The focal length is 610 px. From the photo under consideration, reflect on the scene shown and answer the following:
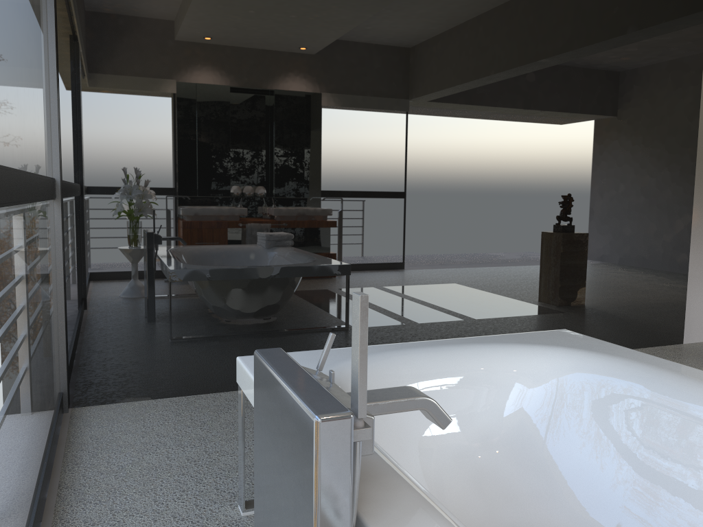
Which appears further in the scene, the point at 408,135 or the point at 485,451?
the point at 408,135

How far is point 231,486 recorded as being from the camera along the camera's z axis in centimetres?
214

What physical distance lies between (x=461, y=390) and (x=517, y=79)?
226 centimetres

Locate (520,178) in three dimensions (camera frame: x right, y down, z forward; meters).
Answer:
(1.03, -0.48, 3.70)

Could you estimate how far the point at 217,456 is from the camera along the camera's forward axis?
238 centimetres

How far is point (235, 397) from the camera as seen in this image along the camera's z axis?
3.08m

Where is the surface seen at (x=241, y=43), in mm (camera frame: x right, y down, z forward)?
(-542, -1059, 3014)

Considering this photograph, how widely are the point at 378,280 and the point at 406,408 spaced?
232cm

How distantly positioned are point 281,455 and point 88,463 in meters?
1.60

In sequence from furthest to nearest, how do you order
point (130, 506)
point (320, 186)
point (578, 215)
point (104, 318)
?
1. point (578, 215)
2. point (320, 186)
3. point (104, 318)
4. point (130, 506)

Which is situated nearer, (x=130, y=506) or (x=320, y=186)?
(x=130, y=506)

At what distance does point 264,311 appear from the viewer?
319 cm

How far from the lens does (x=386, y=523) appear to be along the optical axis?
974 mm

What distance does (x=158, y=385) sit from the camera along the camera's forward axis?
303 centimetres

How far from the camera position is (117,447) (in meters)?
2.46

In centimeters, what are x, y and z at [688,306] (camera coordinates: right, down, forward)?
(240, 35, 434)

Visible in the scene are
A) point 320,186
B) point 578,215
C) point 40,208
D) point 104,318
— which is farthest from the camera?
point 578,215

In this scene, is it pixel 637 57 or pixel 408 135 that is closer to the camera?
pixel 408 135

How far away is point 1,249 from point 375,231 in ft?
6.17

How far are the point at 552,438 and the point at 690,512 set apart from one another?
47 centimetres

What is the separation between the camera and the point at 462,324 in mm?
3654

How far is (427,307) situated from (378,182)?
788mm

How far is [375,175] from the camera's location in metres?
3.35
